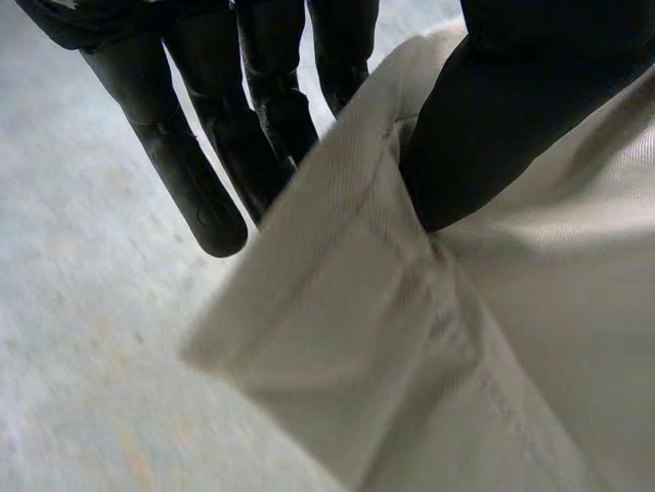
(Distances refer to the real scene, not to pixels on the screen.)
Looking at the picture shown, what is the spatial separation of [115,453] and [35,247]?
1.250 feet

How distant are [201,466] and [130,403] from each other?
13.7 cm

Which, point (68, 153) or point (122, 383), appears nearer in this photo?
point (122, 383)

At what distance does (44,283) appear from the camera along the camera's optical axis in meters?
0.647

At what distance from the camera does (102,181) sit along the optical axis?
735mm

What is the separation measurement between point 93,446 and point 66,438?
4.2cm

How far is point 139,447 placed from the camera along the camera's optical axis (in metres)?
0.528

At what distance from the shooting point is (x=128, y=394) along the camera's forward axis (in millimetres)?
561

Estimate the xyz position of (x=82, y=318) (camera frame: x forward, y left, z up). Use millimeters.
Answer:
(616, 381, -106)

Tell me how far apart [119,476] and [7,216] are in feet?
1.649

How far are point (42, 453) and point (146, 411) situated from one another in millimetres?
142

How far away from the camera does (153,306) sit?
0.619 metres

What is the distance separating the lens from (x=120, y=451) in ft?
1.729

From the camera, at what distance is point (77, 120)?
809 mm

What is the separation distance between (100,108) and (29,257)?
1.129 feet

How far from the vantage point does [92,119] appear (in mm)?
808

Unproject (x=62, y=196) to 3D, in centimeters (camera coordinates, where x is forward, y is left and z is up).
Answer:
(72.4, 48.3, 9.7)

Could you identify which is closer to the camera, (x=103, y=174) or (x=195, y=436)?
(x=195, y=436)

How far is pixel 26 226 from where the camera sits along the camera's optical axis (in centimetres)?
69.9

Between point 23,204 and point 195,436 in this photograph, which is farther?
point 23,204

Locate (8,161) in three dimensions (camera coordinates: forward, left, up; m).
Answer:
(0.769, 0.617, 0.170)
